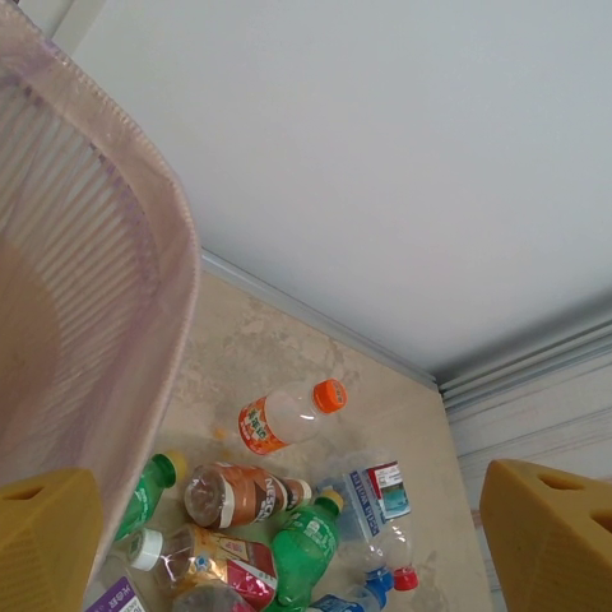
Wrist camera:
**What lateral direction should the gripper take to approach the bin near (x=72, y=320)?**
left

**Toward the bin near (x=72, y=320): does the orange-capped bottle near (x=284, y=418) go closer to the camera or farther from the camera?**
closer

**Relative to the bin near (x=72, y=320), tell me if the orange-capped bottle near (x=284, y=418) is right or left in the image.**
right

**The orange-capped bottle near (x=284, y=418) is the goal: which vertical direction on screen gets the bin near (x=72, y=320) there?**
down

